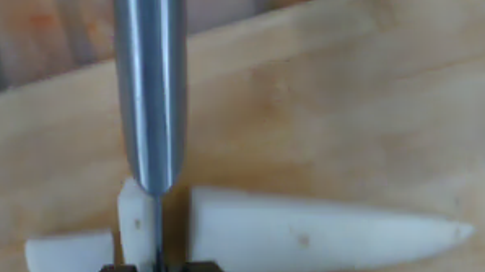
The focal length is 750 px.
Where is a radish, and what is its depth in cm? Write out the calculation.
Pixel: (274, 236)
Edge pixels: (191, 228), (431, 255)
Size in pixels = sqrt((431 - 191)**2 + (255 - 228)**2) = 242 px
Real size ~ 9.2 cm
Distance from the camera = focal length * real size / size in pixels = 750 * 9.2 / 242 = 28.5 cm
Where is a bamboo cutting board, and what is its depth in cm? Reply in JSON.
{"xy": [360, 103], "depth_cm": 29.0}
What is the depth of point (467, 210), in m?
0.287
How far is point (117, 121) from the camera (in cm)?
30.0
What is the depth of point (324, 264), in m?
0.276
